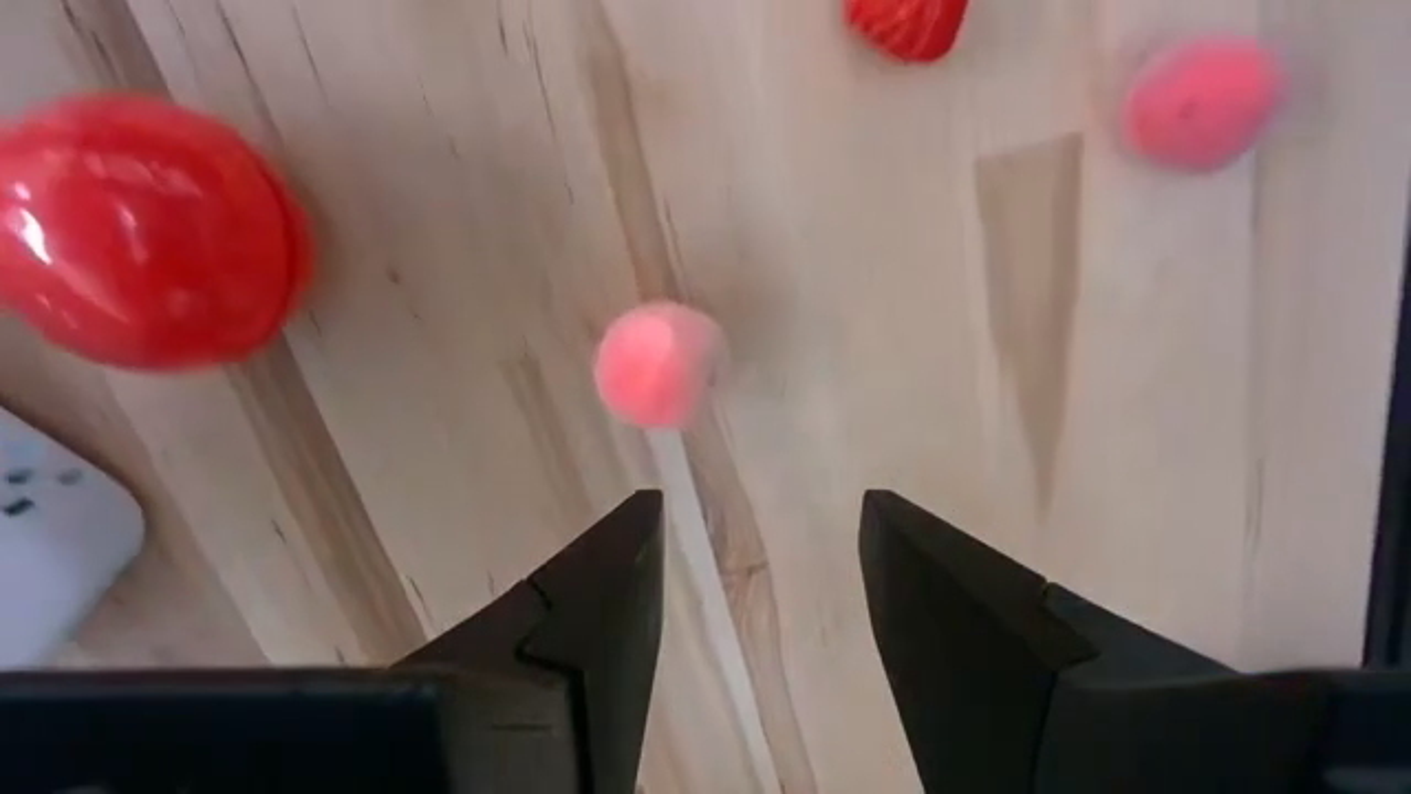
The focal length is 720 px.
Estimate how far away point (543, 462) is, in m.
0.196
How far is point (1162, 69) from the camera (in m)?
0.177
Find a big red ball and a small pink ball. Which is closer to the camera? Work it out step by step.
Big red ball: pixel (144, 228), depth ≈ 13.0 cm
Small pink ball: pixel (658, 362), depth ≈ 16.7 cm
Comparison: 13.0 < 16.7
Closer: big red ball
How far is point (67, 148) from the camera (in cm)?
12.6
